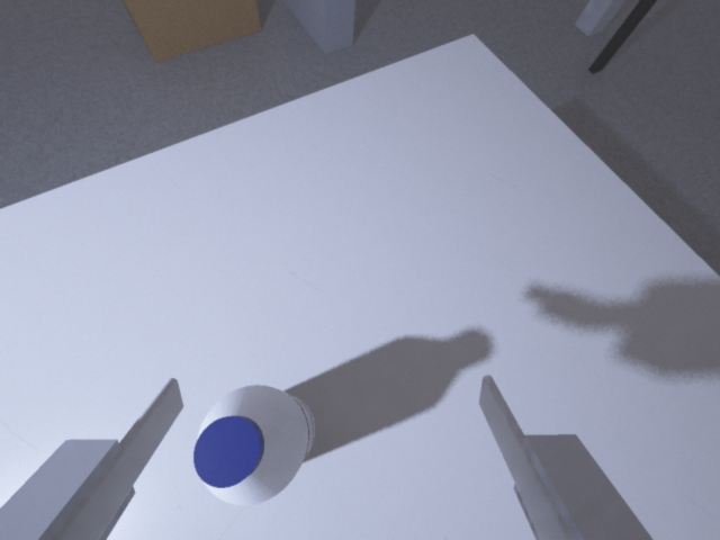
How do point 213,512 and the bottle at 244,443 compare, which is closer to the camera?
bottle at 244,443
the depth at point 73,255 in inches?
15.0
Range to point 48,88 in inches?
60.1
